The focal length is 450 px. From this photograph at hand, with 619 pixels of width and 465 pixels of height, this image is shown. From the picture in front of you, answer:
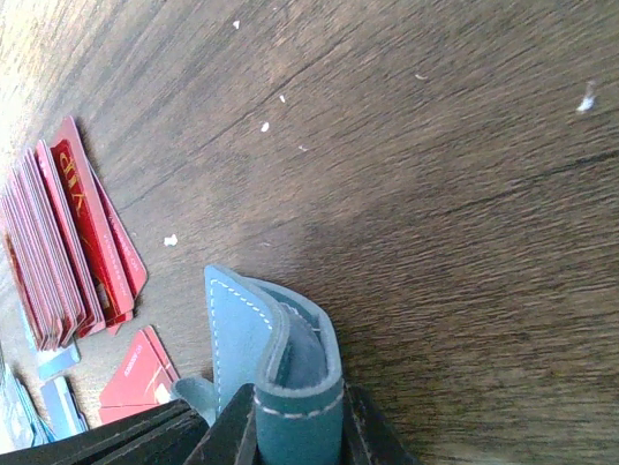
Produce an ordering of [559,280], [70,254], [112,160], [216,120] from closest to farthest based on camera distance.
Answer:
[559,280] → [216,120] → [112,160] → [70,254]

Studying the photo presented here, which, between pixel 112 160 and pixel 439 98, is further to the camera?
pixel 112 160

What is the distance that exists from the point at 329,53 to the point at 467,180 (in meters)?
0.041

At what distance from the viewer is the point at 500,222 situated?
81mm

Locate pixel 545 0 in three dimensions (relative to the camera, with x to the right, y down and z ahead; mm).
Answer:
(36, -36, 71)

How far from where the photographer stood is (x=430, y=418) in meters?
0.097

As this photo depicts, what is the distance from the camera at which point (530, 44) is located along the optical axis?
0.242ft

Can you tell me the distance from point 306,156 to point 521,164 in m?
0.048

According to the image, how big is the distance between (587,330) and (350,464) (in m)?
0.045

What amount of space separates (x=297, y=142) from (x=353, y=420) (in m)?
0.064

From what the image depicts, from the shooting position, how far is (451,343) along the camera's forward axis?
9.1 cm

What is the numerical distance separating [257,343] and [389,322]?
0.029 m

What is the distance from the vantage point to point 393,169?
0.307ft

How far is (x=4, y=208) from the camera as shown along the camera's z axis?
0.831 feet

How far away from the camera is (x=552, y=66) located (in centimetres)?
7.2

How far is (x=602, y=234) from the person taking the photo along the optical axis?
71 millimetres

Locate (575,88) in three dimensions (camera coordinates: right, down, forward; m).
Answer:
(0.041, -0.022, 0.071)

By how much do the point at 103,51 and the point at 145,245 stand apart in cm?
7.2

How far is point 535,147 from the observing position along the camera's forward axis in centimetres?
7.6

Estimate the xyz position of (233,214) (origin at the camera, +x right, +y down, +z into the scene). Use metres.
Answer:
(-0.022, -0.005, 0.130)

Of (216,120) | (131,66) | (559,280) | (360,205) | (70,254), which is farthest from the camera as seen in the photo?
(70,254)

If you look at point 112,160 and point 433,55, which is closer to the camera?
point 433,55

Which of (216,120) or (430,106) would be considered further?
(216,120)
